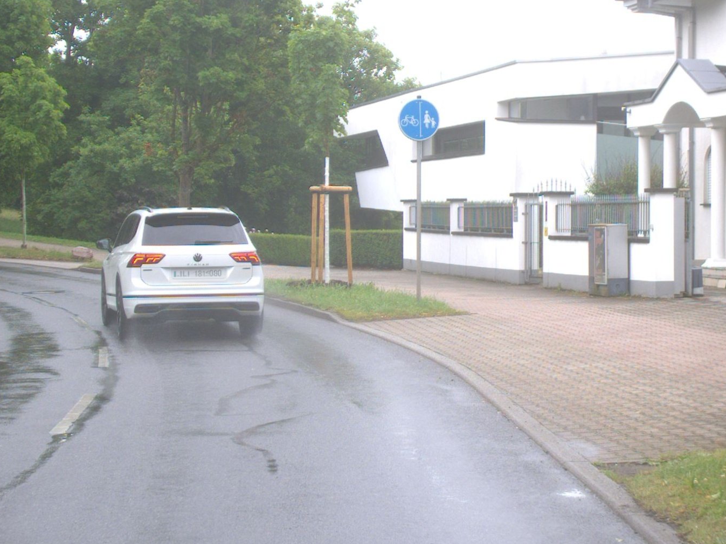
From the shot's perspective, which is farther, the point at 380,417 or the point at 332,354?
the point at 332,354

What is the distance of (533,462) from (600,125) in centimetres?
4627

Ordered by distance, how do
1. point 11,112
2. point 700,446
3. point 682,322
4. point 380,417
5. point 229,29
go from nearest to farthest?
point 700,446 < point 380,417 < point 682,322 < point 229,29 < point 11,112

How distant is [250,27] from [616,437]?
92.7 ft

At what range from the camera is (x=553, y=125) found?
56247 millimetres

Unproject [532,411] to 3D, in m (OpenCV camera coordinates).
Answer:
(1.28, 1.04, 13.95)

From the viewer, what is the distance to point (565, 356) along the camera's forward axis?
1803cm

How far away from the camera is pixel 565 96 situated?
59.2 m

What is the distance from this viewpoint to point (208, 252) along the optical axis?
22.0 metres

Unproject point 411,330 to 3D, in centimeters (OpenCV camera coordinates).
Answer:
(58, 71, 2230)

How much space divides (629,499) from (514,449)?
2364mm

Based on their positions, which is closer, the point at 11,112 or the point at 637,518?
the point at 637,518

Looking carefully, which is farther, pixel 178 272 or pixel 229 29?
pixel 229 29

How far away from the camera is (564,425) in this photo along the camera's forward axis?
516 inches

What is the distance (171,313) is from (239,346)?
91 cm

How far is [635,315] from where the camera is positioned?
75.4 feet

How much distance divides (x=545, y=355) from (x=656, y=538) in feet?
30.9

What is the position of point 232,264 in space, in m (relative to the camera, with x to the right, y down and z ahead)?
(-1.56, -0.09, 22.06)

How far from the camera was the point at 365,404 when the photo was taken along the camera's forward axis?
14.6 meters

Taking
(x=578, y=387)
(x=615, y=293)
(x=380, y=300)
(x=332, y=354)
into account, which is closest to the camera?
(x=578, y=387)

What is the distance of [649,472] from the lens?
1092cm

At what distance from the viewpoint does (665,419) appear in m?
13.0

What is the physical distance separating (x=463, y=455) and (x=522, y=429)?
1.47 m
